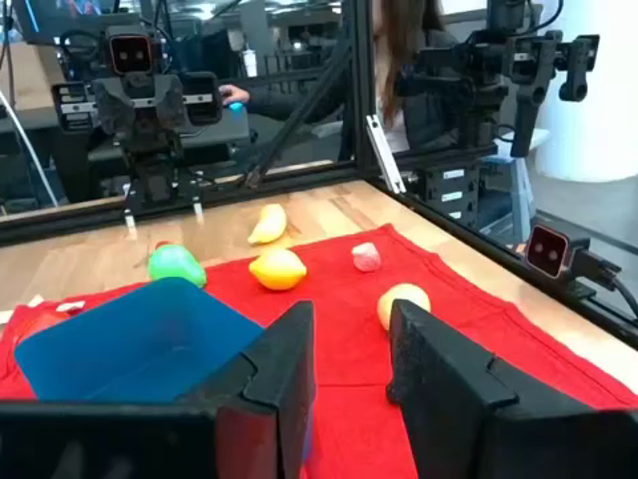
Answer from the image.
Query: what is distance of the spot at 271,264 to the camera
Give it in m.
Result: 0.430m
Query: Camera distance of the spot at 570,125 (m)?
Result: 2.881m
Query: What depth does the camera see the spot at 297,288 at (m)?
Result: 0.444m
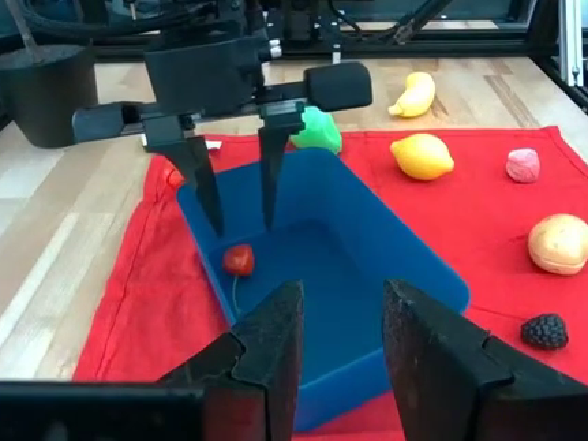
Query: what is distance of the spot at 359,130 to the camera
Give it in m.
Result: 0.504m
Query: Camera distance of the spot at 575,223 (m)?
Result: 0.315m
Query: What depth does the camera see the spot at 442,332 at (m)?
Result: 0.074m
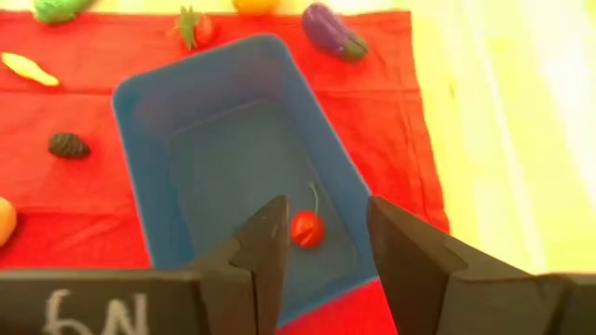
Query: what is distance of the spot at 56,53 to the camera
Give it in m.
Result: 0.307m
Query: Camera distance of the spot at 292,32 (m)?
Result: 0.320m
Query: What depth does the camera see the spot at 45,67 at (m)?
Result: 0.299m
